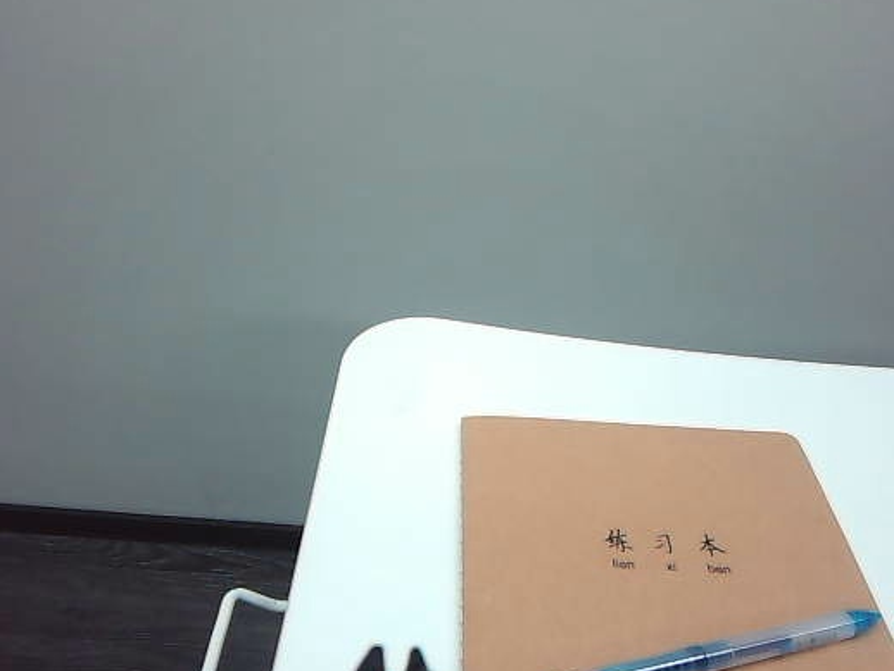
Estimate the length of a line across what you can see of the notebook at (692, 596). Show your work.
Real size ≈ 17.9 cm
Edges: (463, 596), (872, 596)
Apparent size = 872 − 463 = 409 px
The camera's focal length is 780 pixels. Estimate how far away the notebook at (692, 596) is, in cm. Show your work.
Distance from the camera = focal length × real size ÷ apparent size = 780 × 17.9 ÷ 409 = 34.1 cm
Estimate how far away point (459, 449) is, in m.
0.40
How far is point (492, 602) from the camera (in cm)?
32.5
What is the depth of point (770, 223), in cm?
80.9
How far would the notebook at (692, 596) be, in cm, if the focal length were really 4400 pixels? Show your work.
Distance from the camera = focal length × real size ÷ apparent size = 4400 × 17.9 ÷ 409 = 192.6 cm
